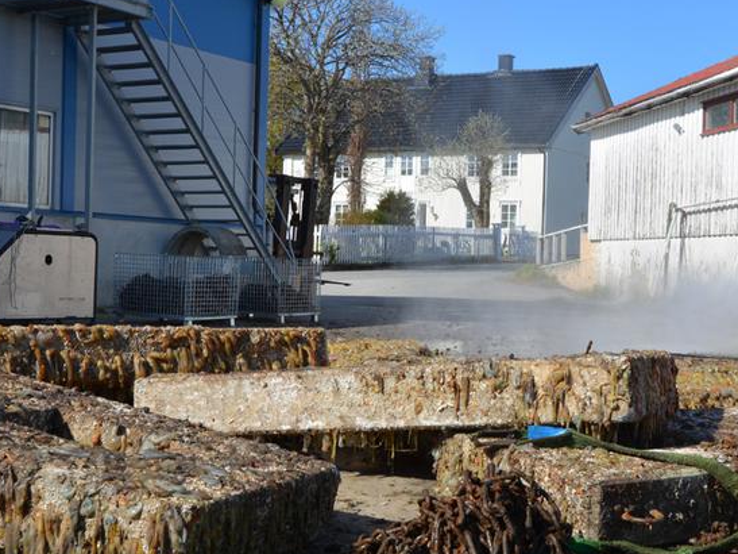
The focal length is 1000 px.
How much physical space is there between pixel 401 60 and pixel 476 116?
11.1 m

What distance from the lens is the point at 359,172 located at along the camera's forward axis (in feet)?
149

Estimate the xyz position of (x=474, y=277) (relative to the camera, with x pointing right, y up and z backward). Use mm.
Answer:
(3658, -23, -34414)

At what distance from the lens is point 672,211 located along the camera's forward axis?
2293cm

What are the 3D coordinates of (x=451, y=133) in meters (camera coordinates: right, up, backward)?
(4.24, 7.34, -51.11)

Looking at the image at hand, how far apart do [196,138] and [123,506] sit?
1259cm

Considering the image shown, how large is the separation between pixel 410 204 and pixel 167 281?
3437cm

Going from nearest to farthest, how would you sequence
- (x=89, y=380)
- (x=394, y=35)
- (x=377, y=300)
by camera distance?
(x=89, y=380) < (x=377, y=300) < (x=394, y=35)

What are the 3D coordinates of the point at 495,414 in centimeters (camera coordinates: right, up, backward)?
(59, -64, -461)

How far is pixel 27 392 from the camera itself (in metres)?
4.43

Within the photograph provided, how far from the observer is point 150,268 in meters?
14.3

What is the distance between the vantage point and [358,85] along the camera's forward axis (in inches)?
1588

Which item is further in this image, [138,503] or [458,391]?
[458,391]

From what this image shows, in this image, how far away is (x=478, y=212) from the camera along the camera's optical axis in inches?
1946

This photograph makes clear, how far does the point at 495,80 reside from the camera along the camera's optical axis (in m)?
54.0

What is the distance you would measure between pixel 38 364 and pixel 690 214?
18886mm

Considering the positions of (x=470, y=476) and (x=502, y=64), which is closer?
(x=470, y=476)

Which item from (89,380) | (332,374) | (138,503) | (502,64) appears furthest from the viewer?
(502,64)

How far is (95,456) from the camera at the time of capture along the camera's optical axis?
136 inches

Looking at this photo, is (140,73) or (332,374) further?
(140,73)

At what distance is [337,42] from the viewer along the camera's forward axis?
39.6m

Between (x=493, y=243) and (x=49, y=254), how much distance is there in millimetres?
36932

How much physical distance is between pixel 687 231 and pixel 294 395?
62.1 feet
